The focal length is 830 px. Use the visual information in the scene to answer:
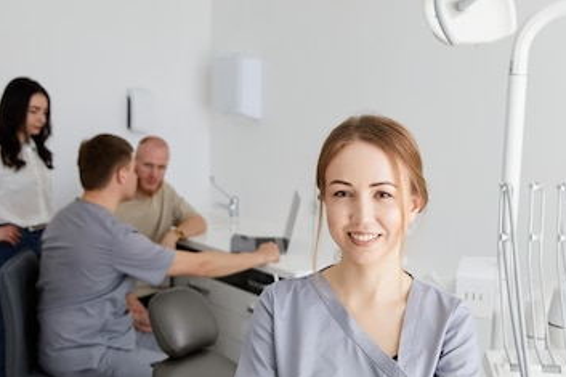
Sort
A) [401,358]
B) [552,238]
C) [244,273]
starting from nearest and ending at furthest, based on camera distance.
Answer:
[401,358]
[552,238]
[244,273]

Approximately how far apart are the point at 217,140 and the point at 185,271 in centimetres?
167

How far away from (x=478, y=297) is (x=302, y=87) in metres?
2.13

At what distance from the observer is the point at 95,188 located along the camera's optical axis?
3.05 meters

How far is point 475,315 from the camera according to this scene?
2054 mm

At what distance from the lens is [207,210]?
4693 mm

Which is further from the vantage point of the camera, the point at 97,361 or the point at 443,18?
the point at 97,361

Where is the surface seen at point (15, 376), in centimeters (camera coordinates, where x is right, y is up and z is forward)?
(-92, -65, 299)

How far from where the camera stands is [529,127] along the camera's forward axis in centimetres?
286

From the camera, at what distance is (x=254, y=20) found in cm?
432

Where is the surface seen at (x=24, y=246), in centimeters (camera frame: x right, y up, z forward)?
(-109, -25, 365)

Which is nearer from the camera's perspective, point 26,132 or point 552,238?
point 552,238

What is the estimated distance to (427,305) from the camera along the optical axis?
141 centimetres

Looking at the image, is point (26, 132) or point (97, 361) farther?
point (26, 132)

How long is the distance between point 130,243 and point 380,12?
4.72ft

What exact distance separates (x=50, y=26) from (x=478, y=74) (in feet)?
7.06

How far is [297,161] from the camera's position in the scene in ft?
13.5

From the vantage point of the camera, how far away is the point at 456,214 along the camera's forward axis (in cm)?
322

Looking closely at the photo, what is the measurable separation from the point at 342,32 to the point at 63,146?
1.52 m

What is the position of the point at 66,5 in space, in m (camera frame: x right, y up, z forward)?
(-1.04, 0.89, 4.19)

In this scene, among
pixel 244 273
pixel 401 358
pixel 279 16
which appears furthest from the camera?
pixel 279 16

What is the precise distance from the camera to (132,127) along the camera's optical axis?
4.39 metres

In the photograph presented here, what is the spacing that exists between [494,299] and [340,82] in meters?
1.96
